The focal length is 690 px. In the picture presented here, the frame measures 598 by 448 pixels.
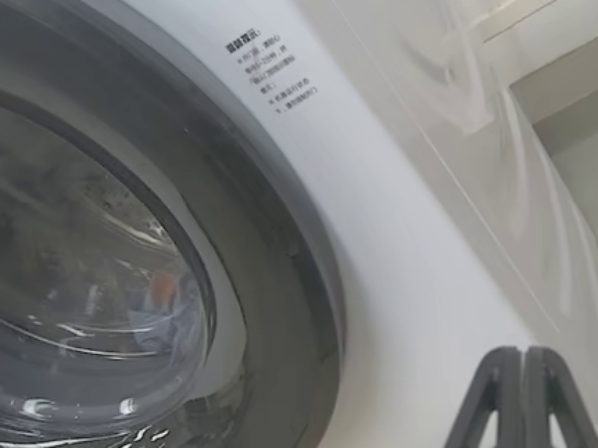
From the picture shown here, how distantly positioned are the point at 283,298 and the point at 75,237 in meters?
0.201

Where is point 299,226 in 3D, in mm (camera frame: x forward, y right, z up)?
(421, 0, -2)

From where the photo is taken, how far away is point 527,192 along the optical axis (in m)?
0.667

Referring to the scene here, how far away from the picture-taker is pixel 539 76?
1.340m

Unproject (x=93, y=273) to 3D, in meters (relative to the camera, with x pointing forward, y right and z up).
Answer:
(0.620, -0.162, -0.043)

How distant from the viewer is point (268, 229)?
1.387 feet

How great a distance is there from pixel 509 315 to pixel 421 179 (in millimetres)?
120

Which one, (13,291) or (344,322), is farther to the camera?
(13,291)

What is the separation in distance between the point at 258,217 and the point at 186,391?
204mm

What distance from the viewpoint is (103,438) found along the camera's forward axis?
61.2cm

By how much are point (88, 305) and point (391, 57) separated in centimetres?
33.9

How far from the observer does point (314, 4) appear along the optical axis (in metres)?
0.415

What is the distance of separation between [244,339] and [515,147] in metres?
0.371

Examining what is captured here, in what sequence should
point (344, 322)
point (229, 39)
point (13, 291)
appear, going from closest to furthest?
point (229, 39) → point (344, 322) → point (13, 291)

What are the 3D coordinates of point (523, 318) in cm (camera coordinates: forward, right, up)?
(46.5, 15.5, -6.5)

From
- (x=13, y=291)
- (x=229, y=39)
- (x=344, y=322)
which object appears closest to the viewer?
(x=229, y=39)

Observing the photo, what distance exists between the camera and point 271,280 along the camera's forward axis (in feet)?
1.466

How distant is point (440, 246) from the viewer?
446 millimetres

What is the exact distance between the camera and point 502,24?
1.277 metres

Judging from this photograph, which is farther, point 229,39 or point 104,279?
point 104,279

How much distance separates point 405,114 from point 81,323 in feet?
1.175

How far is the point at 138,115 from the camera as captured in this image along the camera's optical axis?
401 mm
